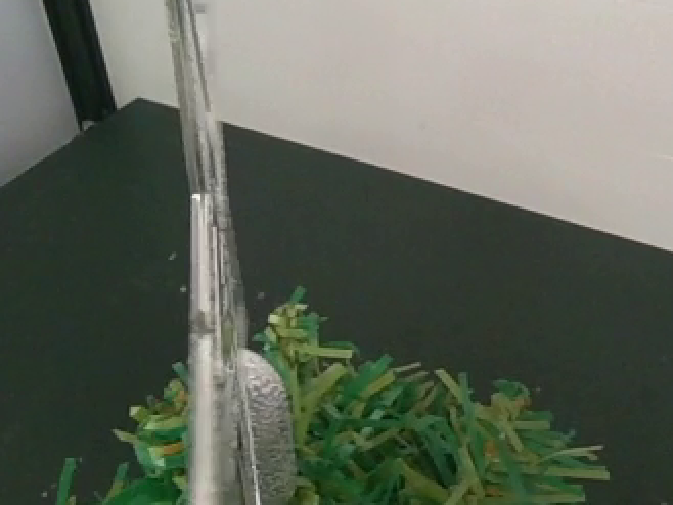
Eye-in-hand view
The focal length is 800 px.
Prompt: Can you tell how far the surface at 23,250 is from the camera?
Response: 25.7 inches

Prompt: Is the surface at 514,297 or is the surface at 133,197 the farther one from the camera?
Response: the surface at 133,197

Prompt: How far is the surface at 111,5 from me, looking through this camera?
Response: 30.7 inches

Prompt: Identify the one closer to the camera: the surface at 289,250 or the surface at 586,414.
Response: the surface at 586,414

